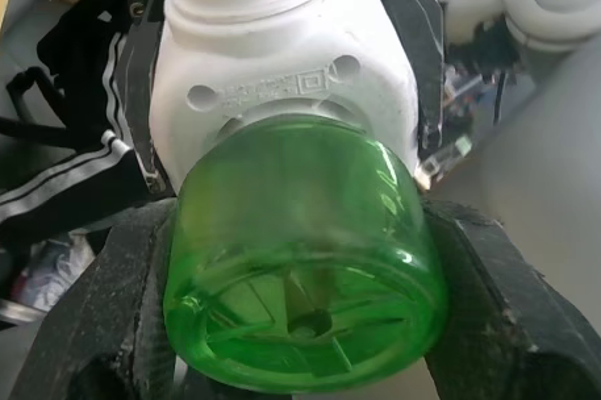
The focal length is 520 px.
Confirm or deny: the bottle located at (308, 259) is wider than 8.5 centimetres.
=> No
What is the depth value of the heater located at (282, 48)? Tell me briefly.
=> Looks like 9.3 centimetres.
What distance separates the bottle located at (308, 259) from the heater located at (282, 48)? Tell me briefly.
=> Around 4.2 centimetres.
